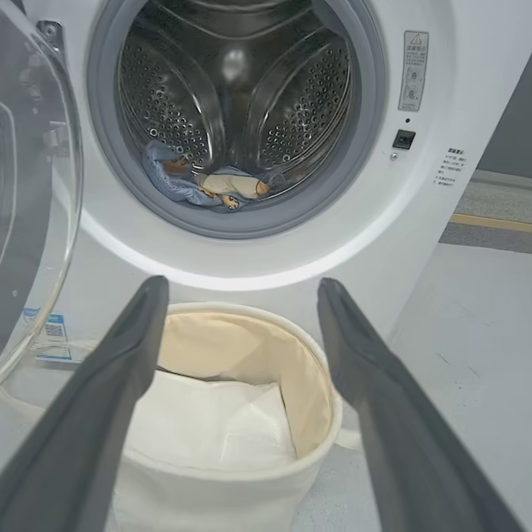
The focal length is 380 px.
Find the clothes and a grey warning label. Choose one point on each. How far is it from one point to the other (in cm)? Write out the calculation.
Clothes: pixel (203, 182), depth ≈ 54.2 cm
Grey warning label: pixel (414, 71), depth ≈ 40.5 cm
Difference in the image plane ≈ 26.8 cm
Depth difference = 54.2 − 40.5 = 13.7 cm
Total distance = √(difference in the image plane² + depth difference²) = √(26.8² + 13.7²) = 30.1 cm
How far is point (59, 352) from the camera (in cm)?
59.6
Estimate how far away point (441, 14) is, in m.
0.367
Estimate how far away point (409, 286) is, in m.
0.555
